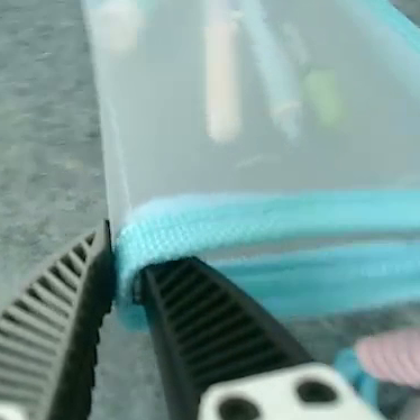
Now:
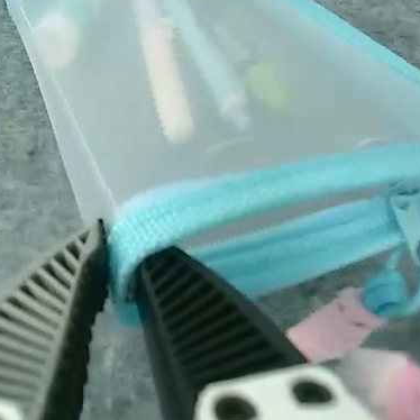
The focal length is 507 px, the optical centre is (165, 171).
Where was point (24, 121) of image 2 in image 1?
[84, 103]
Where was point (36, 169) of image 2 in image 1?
[97, 151]
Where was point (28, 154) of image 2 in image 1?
[88, 136]
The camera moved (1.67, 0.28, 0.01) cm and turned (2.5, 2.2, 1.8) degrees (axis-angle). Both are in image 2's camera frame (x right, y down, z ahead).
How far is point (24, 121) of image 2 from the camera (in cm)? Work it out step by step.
Match in image 1: (84, 103)
Lens distortion: small
With the camera's turn undone = (84, 103) rotated by (-2.5, -2.2, -1.8) degrees = (63, 128)
Shift in x = 63 - 24 = 39 px
Pixels from centre = 63 - 165 = -102 px
Depth = (focal length · move right - pixels from centre · move ahead) / shift = (507 · 1.67 - (-102) · 0.01) / 39 = (846.69 - (-1.02)) / 39 = 847.71 / 39 = 21.7 cm
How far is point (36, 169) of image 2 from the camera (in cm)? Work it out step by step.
Match in image 1: (97, 151)
Lens distortion: small
With the camera's turn undone = (97, 151) rotated by (-2.5, -2.2, -1.8) degrees = (77, 176)
Shift in x = 77 - 36 = 41 px
Pixels from centre = 77 - 165 = -88 px
Depth = (focal length · move right - pixels from centre · move ahead) / shift = (507 · 1.67 - (-88) · 0.01) / 41 = (846.69 - (-0.88)) / 41 = 847.57 / 41 = 20.7 cm
